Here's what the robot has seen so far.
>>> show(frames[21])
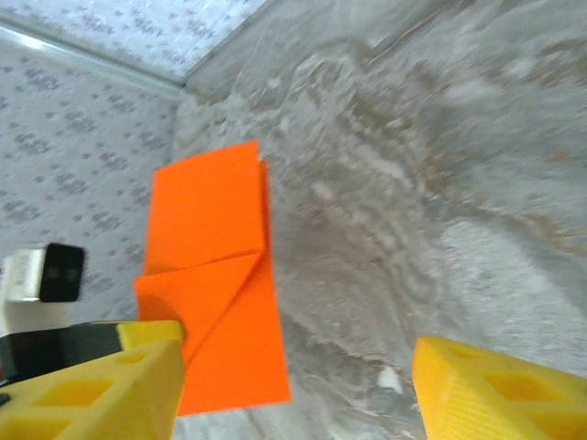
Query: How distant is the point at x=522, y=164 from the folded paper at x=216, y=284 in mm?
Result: roughly 211 mm
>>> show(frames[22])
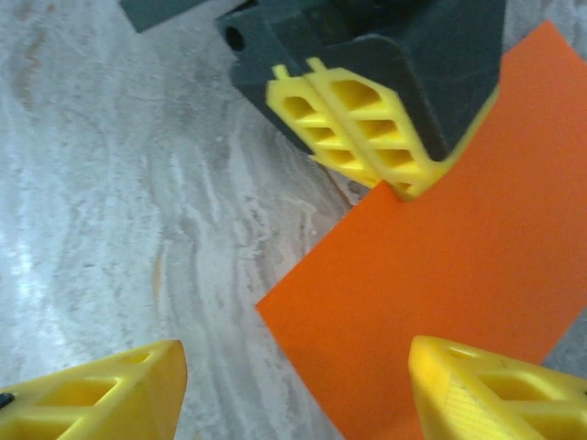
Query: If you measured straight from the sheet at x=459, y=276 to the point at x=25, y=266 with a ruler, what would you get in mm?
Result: Close to 156 mm.
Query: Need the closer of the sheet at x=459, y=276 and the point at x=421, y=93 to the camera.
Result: The point at x=421, y=93 is closer.
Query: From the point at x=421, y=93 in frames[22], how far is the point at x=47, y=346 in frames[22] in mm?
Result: I get 140 mm.
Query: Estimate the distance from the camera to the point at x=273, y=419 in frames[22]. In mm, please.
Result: Roughly 127 mm from the viewpoint.
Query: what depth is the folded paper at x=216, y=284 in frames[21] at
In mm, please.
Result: Estimated at 244 mm.
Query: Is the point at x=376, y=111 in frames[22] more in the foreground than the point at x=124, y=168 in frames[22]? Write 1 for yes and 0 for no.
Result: 1
